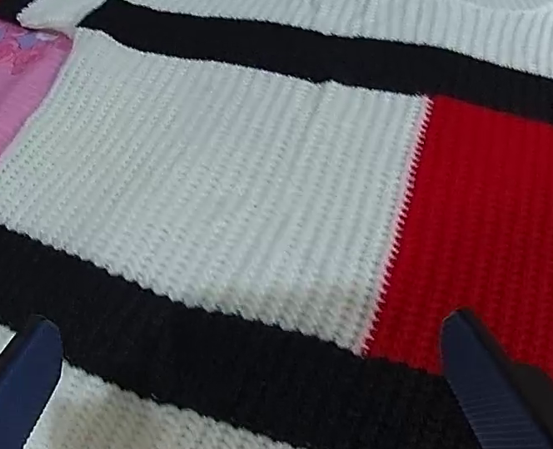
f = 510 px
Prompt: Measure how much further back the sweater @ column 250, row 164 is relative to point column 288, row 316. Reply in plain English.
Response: I'd say 0.041 m.

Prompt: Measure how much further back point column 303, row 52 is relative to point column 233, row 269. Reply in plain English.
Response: I'd say 0.073 m.

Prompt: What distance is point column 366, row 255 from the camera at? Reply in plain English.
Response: Roughly 0.228 m.

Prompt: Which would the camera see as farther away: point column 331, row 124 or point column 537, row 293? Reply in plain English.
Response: The farther one is point column 331, row 124.

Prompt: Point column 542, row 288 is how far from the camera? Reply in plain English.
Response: Maybe 0.214 m.

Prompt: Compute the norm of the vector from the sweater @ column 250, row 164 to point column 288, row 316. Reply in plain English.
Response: roughly 0.083 m

